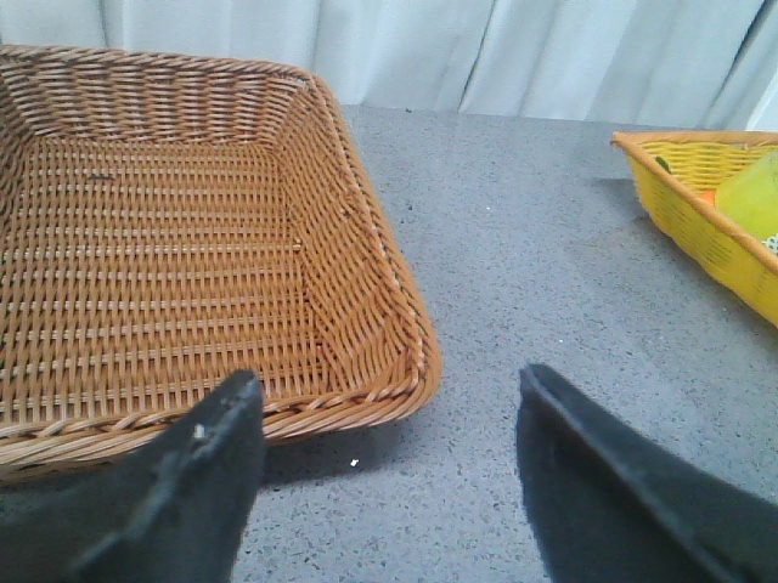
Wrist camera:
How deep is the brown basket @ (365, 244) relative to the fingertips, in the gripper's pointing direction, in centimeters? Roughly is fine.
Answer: 21
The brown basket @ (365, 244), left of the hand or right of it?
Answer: left
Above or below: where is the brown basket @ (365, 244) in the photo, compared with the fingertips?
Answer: above
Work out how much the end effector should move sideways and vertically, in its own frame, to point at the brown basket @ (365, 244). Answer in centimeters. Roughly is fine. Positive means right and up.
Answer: [-1, -3]
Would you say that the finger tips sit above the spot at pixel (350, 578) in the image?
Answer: yes
